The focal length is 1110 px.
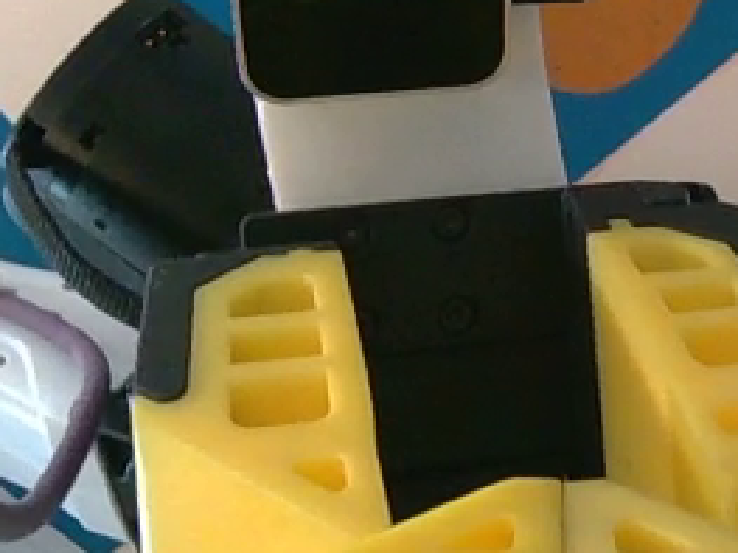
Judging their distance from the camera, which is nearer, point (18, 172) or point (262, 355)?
point (262, 355)

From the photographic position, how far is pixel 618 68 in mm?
701

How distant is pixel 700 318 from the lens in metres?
0.133

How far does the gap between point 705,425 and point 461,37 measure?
0.083 metres

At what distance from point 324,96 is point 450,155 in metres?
0.023

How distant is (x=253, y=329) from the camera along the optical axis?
138 millimetres

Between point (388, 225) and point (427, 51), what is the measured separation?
2.8cm

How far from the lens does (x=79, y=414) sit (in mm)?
313

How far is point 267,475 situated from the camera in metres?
0.112

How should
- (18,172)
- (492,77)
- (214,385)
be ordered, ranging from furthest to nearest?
(18,172)
(492,77)
(214,385)

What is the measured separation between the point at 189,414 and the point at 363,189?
7.1 cm

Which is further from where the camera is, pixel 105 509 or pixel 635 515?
pixel 105 509

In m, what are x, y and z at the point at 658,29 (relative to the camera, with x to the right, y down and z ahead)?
(0.187, -0.160, 0.689)

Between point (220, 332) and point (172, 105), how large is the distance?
4.72 inches

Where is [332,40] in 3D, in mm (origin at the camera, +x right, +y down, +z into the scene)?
(-6, -37, 172)

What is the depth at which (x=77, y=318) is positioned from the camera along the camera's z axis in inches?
13.61

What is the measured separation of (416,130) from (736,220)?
0.054 metres

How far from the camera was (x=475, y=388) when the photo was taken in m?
0.180

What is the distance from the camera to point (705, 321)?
0.132 metres

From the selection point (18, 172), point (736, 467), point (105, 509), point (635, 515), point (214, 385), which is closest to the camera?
point (635, 515)

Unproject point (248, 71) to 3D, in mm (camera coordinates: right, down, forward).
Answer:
(-18, -32, 173)

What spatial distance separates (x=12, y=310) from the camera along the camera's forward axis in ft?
1.151

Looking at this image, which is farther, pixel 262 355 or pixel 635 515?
pixel 262 355
